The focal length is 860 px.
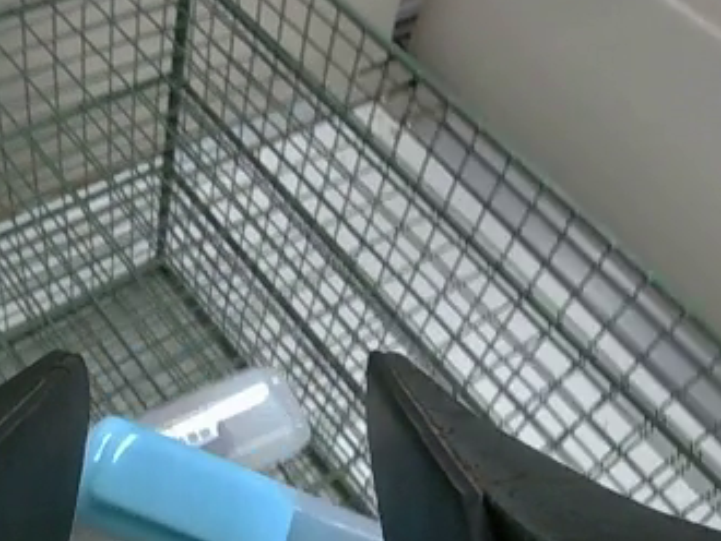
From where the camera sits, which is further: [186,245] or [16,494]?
[186,245]

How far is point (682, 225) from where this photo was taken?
57.0 cm

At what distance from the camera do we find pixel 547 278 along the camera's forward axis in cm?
57.8

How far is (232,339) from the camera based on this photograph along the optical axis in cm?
47.0

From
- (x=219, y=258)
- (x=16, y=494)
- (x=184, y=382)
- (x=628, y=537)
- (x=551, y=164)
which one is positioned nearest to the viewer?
(x=628, y=537)

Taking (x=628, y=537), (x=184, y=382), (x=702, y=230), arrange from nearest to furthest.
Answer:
(x=628, y=537) < (x=184, y=382) < (x=702, y=230)

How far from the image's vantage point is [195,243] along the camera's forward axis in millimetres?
479

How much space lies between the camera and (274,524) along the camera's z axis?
161mm

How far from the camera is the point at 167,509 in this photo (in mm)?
157

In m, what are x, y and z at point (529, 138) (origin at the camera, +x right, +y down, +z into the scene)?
(0.120, -0.095, 0.634)

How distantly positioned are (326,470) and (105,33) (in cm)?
24.7

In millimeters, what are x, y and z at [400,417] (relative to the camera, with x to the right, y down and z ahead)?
(5, 19, 114)

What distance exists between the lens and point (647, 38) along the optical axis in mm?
535

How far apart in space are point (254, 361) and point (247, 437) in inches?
11.30

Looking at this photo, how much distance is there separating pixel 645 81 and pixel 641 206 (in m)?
0.085

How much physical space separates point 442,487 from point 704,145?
0.496 metres

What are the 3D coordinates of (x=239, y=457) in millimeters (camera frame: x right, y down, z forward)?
(-26, 40, 180)

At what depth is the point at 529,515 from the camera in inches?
3.06

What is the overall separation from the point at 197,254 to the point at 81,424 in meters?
0.355

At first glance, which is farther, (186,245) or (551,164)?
(551,164)

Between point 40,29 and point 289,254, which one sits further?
point 289,254

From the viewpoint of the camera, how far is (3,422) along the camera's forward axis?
0.101m

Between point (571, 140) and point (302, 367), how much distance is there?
0.266 metres
